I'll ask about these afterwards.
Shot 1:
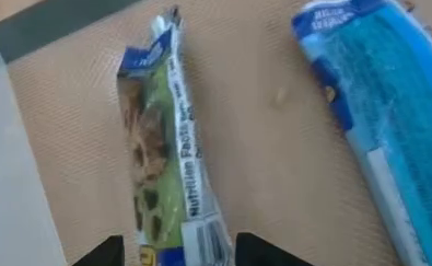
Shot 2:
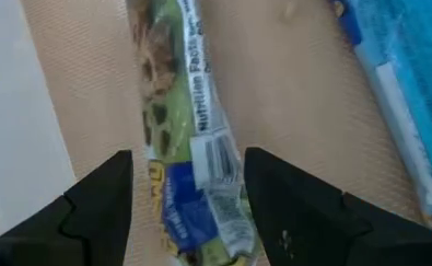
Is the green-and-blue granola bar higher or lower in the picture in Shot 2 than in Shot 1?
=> Higher
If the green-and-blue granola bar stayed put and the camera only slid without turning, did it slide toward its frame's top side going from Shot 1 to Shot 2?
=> No
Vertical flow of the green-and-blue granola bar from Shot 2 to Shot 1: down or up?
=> Down
